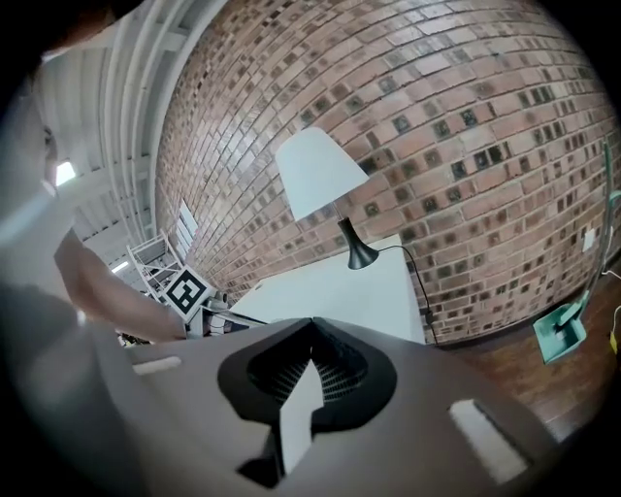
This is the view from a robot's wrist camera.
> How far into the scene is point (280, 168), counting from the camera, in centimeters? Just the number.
32.5
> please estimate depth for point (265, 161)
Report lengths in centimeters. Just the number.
52.0
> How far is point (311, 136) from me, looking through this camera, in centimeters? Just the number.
26.8
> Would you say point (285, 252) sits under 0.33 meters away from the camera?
no
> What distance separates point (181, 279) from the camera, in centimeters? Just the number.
17.8
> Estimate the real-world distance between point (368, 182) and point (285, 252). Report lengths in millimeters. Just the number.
475
